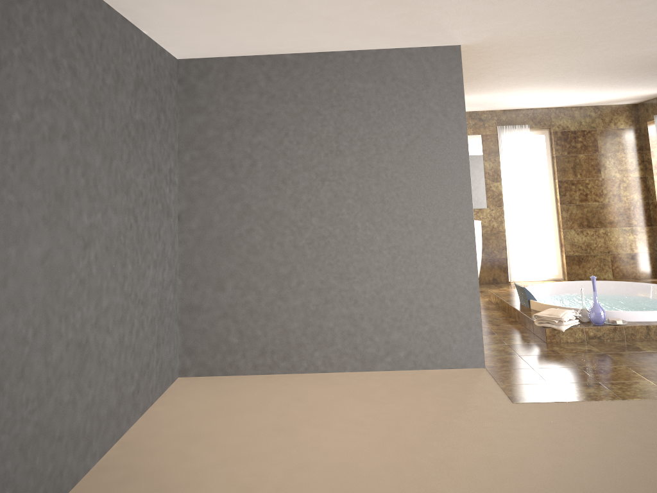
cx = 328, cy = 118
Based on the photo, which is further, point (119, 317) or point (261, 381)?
point (261, 381)

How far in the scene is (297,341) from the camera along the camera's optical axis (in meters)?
4.25

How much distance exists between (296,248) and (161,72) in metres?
1.71

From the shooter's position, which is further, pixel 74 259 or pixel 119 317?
pixel 119 317

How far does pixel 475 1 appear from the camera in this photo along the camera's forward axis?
3.50m

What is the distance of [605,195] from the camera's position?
803 centimetres

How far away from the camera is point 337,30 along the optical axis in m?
3.99

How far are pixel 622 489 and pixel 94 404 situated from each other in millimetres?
2547

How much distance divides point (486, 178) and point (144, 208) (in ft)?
18.6

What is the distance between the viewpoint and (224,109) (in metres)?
4.52

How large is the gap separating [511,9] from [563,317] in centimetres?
275

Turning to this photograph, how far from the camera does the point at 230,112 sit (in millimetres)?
4516

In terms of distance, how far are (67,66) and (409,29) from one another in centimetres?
231

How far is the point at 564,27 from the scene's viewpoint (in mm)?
4157

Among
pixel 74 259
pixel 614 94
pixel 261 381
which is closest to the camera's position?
pixel 74 259

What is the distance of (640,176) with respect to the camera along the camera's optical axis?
26.4ft

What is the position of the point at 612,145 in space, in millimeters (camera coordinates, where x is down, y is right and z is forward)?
(388, 4155, 8115)

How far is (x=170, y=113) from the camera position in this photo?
14.2 ft

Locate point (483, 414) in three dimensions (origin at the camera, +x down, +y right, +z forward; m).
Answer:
(1.76, 0.92, 3.30)

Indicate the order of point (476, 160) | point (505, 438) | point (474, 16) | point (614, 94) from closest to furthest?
point (505, 438)
point (474, 16)
point (614, 94)
point (476, 160)

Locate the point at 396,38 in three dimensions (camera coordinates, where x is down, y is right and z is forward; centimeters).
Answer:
(-62, 52, 426)

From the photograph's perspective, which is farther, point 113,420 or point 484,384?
point 484,384

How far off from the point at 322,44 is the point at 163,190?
163cm
